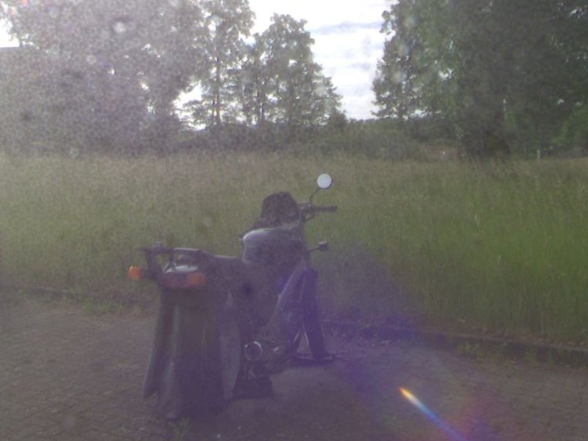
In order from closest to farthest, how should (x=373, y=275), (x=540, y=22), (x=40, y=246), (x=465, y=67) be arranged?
(x=373, y=275), (x=40, y=246), (x=540, y=22), (x=465, y=67)

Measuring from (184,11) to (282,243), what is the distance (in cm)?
5001

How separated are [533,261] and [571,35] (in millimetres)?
18646

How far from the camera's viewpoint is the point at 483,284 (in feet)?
21.9

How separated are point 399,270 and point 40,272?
12.5 ft

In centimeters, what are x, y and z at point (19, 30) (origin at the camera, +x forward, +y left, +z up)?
(6346, 2403, 1587)

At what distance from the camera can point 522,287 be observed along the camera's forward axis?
21.5 feet

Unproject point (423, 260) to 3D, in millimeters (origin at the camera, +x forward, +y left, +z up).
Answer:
(6719, -1054, -308)

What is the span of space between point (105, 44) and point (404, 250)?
162 feet

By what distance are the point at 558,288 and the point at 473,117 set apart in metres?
14.4

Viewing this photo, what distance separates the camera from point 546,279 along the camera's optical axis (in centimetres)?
652

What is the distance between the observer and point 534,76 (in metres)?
19.4

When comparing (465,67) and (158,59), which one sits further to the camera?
(158,59)

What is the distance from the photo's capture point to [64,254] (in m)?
8.27

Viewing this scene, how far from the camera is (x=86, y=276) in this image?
777 cm

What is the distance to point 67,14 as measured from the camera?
52.8 m

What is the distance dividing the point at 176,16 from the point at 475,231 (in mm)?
47386

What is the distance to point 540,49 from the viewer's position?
66.6 feet

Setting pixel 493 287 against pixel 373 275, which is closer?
pixel 493 287

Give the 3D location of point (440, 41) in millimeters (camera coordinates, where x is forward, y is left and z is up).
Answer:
(30537, -5590, 6755)

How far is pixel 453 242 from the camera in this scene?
7.02 metres

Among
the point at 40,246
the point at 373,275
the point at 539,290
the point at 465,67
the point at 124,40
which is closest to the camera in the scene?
the point at 539,290

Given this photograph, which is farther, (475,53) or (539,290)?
(475,53)
